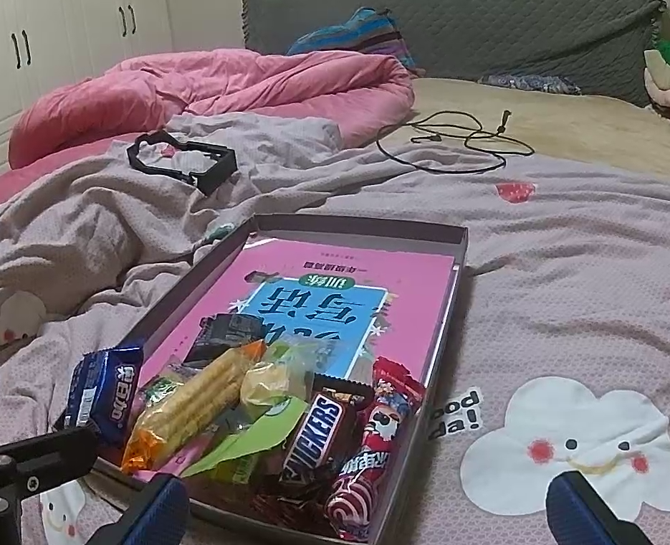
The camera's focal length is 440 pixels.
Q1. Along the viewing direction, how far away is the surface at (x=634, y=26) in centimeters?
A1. about 143.0 centimetres

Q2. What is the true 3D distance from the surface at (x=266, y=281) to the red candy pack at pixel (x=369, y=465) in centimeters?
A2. about 23.5 centimetres

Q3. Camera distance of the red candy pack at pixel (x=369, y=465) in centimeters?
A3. about 19.3 centimetres

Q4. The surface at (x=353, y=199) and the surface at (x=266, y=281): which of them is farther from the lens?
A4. the surface at (x=353, y=199)

